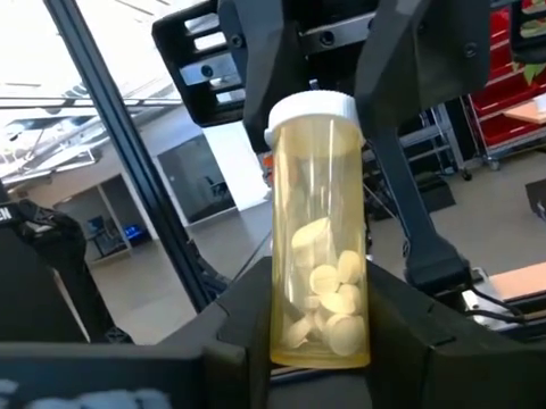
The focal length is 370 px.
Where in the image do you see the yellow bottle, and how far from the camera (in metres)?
(320, 250), 0.089 metres

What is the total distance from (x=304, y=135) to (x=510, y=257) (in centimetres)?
266.7

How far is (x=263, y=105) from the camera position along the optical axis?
4.65 inches

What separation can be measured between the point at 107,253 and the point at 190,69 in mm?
5052

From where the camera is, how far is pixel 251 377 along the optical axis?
0.203ft

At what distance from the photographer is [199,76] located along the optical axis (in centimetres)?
19.2

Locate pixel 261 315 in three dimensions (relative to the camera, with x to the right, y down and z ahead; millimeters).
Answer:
(-2, 21, 70)

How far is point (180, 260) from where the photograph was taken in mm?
602

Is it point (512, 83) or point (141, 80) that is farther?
point (141, 80)

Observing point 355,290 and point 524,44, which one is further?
point 524,44

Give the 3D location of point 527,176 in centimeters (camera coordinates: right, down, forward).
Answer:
(230.8, -25.3, 330.2)

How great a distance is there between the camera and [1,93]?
11.427 ft

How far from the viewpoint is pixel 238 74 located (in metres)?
0.18

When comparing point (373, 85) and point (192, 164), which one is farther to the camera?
point (192, 164)

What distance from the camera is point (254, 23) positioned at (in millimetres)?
146

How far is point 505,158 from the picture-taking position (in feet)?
12.73

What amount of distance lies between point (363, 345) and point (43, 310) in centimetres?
252.5

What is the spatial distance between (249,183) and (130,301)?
2.08 metres
